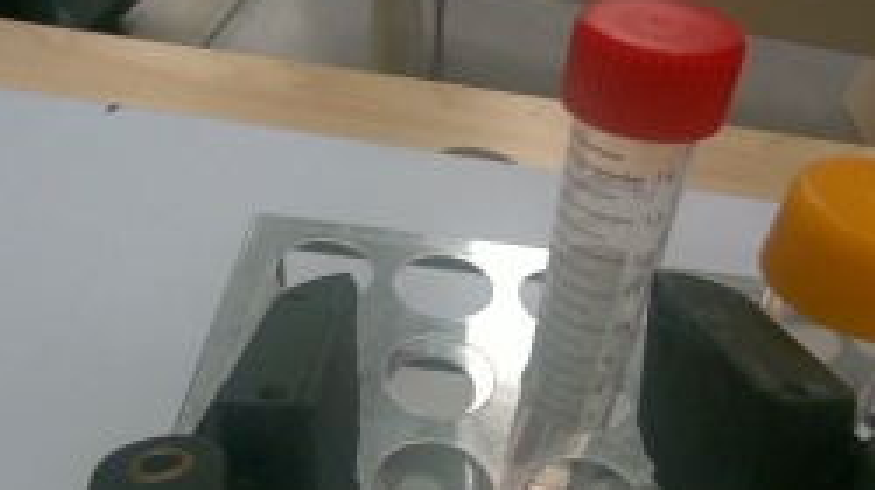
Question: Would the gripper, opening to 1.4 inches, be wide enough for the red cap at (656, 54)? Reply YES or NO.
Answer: YES

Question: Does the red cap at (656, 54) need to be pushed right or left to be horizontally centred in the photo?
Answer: left

